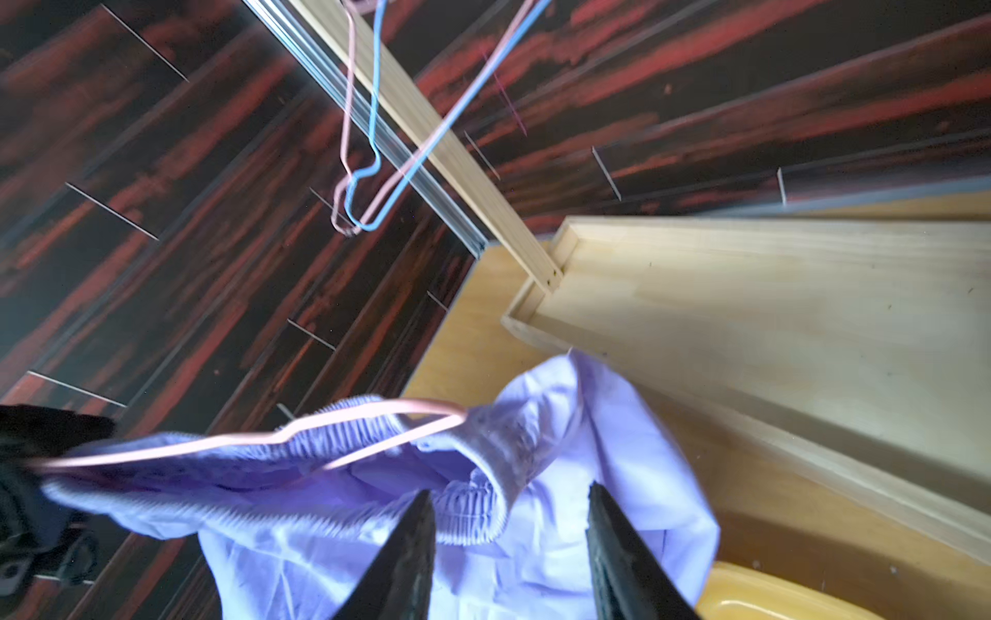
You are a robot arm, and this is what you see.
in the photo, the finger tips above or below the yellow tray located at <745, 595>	above
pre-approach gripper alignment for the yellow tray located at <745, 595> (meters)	0.192 to the right; 0.226 down
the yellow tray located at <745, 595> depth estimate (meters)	0.275
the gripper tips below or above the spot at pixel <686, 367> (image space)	below
